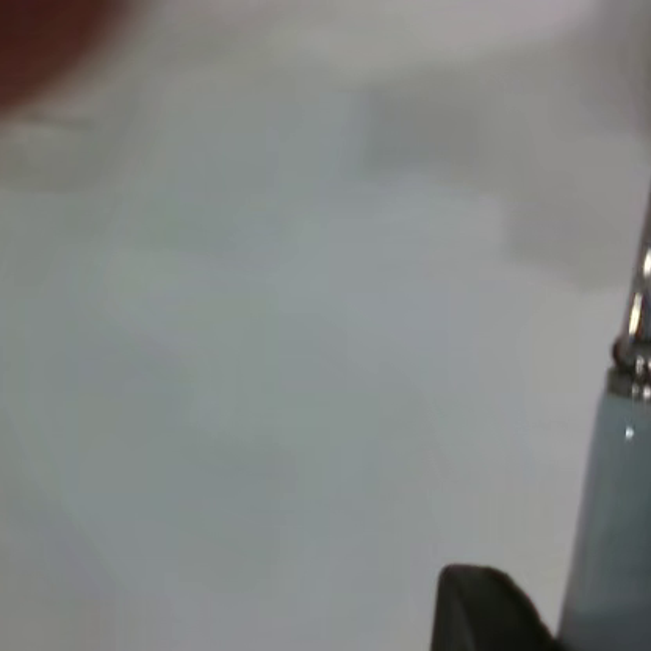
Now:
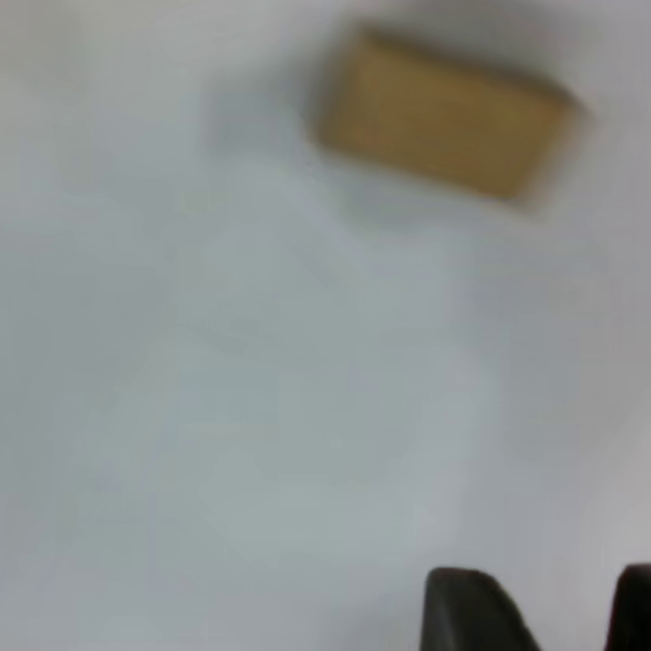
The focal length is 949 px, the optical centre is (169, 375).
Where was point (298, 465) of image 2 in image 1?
out of view
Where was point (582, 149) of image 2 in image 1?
out of view
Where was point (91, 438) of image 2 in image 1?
[513, 565]
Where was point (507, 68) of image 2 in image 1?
out of view
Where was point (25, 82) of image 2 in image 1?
[372, 176]
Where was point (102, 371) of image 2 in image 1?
[515, 487]
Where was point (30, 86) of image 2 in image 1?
[378, 180]
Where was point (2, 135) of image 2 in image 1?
[353, 241]
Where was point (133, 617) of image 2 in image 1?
out of view
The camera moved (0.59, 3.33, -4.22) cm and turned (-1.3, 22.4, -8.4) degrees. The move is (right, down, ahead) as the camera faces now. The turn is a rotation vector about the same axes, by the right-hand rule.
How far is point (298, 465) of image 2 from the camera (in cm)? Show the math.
In image 1: out of view, so can't triangulate
Estimated depth ≈ 34.4 cm
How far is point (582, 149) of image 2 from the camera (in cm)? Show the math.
In image 1: out of view, so can't triangulate
Estimated depth ≈ 28.1 cm
